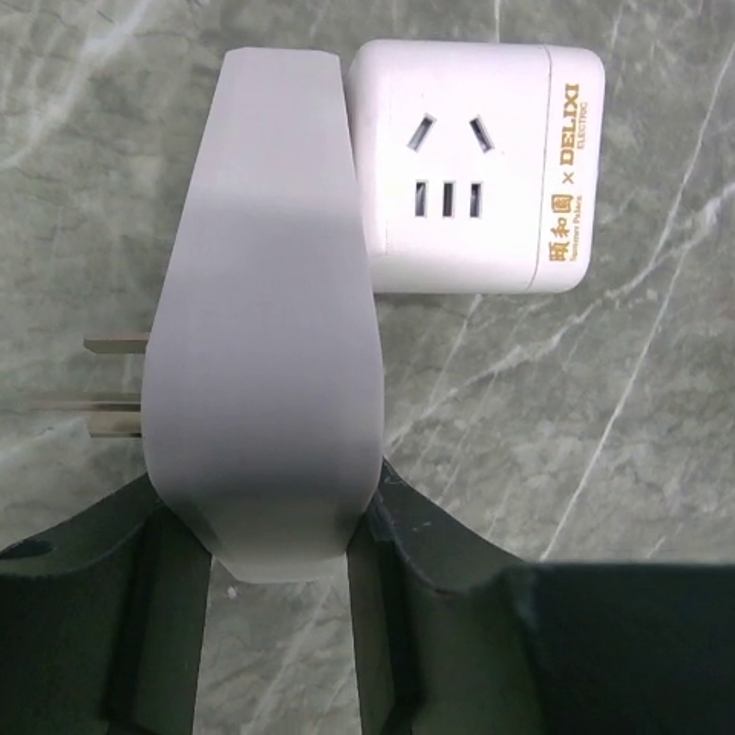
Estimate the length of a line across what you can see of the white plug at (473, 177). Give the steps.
True size ≈ 5.4 cm
Edge pixels: (473, 291), (475, 43)
Size in the image = √((475 - 473)² + (291 - 43)²) = 248 px
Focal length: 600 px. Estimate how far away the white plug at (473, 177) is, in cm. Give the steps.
Distance = focal length · true size / size in the image = 600 · 5.4 / 248 = 13.1 cm
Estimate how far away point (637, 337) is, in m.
0.280
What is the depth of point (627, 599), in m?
0.032
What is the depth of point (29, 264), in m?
0.158
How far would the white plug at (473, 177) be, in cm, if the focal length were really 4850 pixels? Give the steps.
Distance = focal length · true size / size in the image = 4850 · 5.4 / 248 = 105.6 cm
